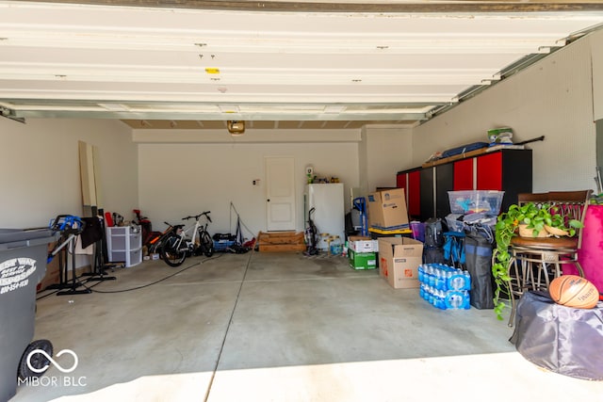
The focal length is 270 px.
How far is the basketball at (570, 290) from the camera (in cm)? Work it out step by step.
Edge pixels: (548, 286), (599, 296)
True span ≈ 33.0 cm
Span in the image = √((599 - 548)² + (296 - 286)²) = 52 px
Distance from the camera = focal length × true span / span in the image = 270 × 33.0 / 52 = 171.3 cm
